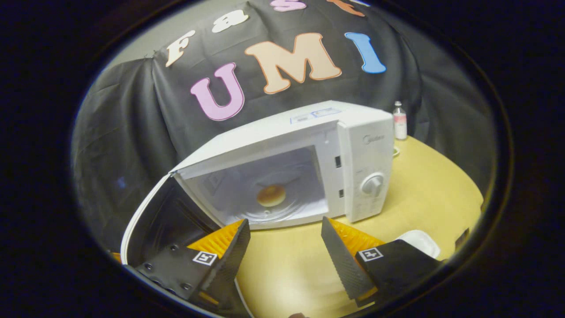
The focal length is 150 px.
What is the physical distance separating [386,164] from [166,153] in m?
0.838

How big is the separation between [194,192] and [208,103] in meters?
0.520

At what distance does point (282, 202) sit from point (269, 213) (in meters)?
0.049

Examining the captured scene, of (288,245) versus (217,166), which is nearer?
(217,166)

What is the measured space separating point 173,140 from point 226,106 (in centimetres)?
40.2

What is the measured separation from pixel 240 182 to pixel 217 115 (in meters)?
0.393

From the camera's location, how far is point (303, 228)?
311 mm

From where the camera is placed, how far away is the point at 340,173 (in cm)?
23.2

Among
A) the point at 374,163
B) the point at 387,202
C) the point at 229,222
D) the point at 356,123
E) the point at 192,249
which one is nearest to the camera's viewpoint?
the point at 192,249

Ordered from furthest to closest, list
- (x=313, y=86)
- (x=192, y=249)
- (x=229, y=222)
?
(x=313, y=86) → (x=229, y=222) → (x=192, y=249)

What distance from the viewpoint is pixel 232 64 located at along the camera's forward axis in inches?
17.95

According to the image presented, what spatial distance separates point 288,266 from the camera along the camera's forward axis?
0.221m

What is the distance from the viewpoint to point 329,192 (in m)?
0.260

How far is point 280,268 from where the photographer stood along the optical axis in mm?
221

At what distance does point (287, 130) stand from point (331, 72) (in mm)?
520

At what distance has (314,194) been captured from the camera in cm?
35.3

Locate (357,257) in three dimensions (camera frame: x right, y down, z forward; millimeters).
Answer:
(48, 70, 61)

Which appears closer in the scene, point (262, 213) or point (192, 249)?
point (192, 249)

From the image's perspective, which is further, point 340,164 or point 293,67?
point 293,67

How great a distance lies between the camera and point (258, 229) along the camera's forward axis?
0.350 meters

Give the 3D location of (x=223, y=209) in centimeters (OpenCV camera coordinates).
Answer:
(-17.0, 15.2, 35.7)

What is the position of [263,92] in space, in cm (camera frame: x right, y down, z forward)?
(-8.4, -34.2, 53.9)

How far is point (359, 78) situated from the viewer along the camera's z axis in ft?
1.544
